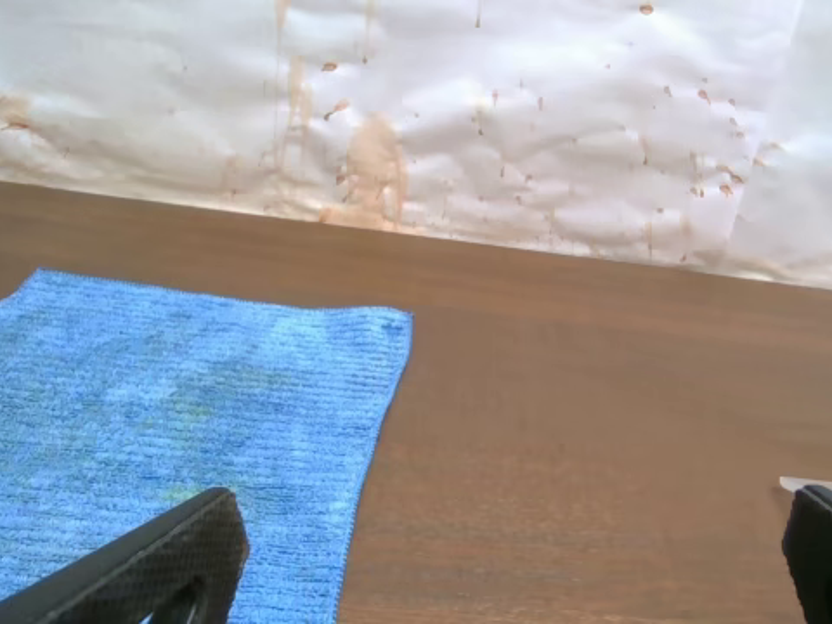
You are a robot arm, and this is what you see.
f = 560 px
[request] From fingertips to the cloth at [149, 392], what's the distance? No need to be exact. Tell me briefly.
[reply] 33 centimetres in a straight line.
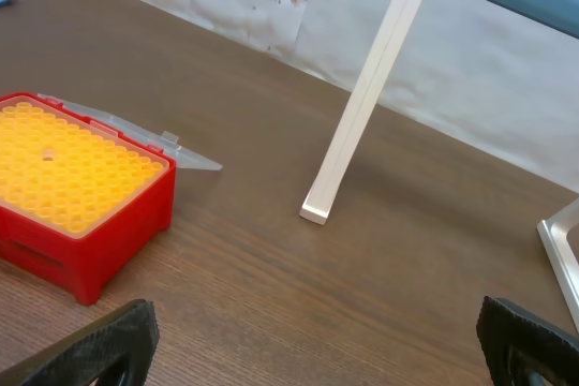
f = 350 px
[request] From fingertips to the red box at [78, 263], what's the distance? No need to be exact. Tell me briefly.
[reply] 15 centimetres in a straight line.
